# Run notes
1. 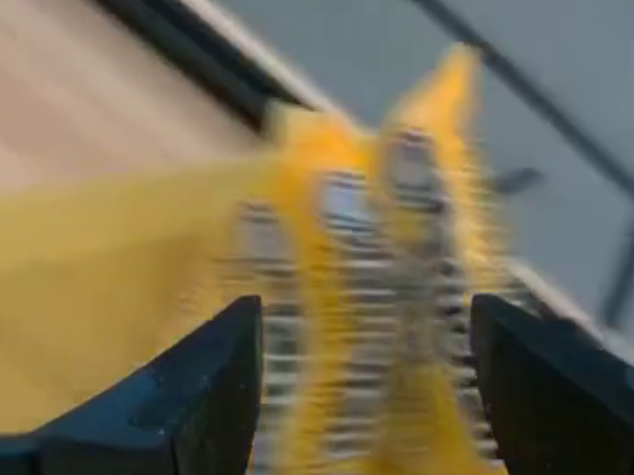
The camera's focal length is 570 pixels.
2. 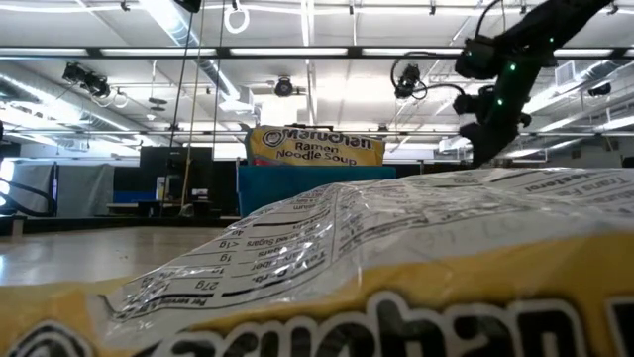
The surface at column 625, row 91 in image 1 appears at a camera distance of 1.8 metres.
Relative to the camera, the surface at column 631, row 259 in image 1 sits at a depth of 1.6 metres.
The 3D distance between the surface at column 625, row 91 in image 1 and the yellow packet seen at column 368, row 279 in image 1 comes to 1.9 metres.
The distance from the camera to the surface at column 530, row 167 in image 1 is 1.6 metres.
